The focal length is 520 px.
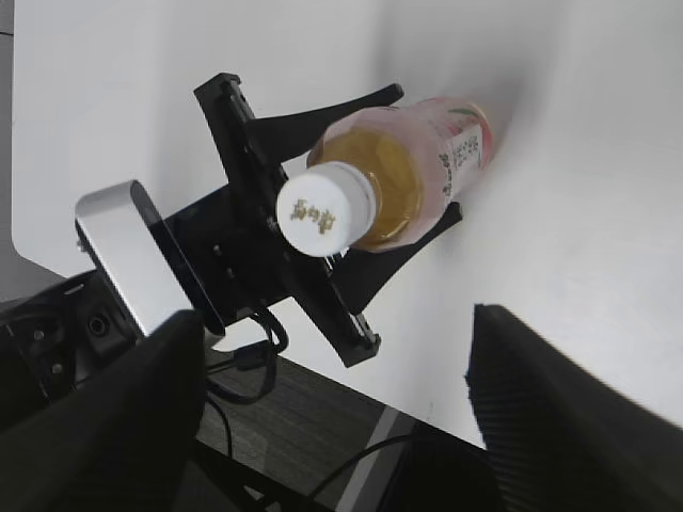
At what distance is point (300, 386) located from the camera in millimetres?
1405

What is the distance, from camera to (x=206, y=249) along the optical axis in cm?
24.5

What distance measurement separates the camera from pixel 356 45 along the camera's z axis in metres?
0.394

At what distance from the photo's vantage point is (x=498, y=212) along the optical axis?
370 millimetres

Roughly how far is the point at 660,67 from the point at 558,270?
13.7 centimetres

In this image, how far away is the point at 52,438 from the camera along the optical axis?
0.234 ft

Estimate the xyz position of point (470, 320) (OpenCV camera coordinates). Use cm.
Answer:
(9.5, 6.3, 39.4)

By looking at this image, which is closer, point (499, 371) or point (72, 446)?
point (72, 446)

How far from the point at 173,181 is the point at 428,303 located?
0.277 meters

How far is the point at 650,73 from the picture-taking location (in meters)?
0.313

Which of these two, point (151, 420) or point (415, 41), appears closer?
point (151, 420)

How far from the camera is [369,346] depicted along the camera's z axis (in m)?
0.267

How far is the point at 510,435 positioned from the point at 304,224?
0.094m

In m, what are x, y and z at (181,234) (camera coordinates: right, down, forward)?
(-0.077, -0.001, 0.248)

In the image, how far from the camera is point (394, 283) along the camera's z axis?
423 millimetres

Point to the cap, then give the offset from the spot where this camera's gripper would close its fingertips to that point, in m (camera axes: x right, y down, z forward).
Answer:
(315,207), offset (-0.008, -0.035, 0.046)

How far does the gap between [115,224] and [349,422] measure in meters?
1.241

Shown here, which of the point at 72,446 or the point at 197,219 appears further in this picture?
the point at 197,219
